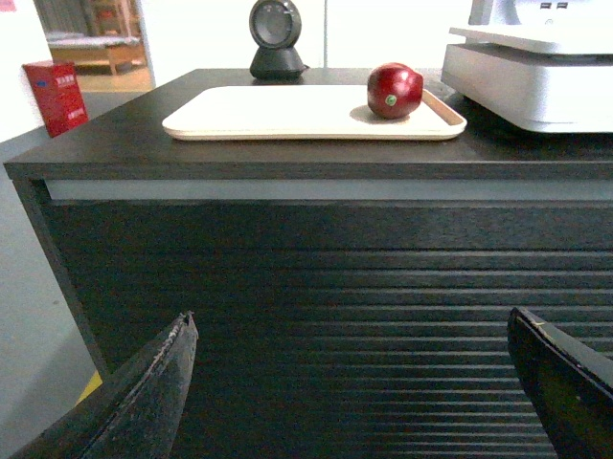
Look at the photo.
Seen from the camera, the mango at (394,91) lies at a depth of 15.8 inches.
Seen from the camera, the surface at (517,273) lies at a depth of 14.8 inches.
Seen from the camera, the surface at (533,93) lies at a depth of 12.8 inches.
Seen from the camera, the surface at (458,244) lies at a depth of 14.2 inches.
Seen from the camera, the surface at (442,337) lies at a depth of 16.5 inches.
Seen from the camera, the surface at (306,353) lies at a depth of 16.9 inches.
